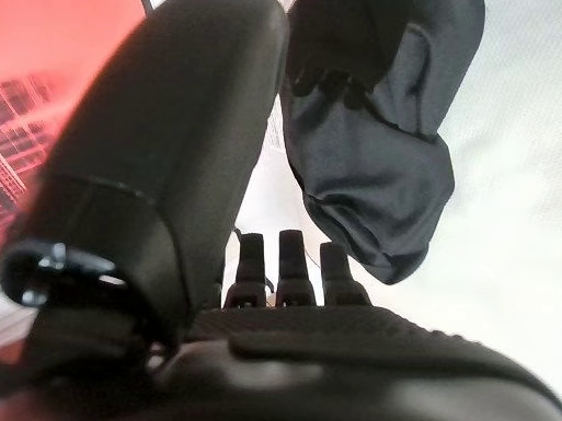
If I'm looking through this camera, how far away is the spot at <497, 46>?
=> 30.4 centimetres
what is distance of the spot at <467, 245> to the camera
=> 39.7 centimetres
Along the viewing direction, how far away is the spot at <534, 358>?
=> 38.2 centimetres
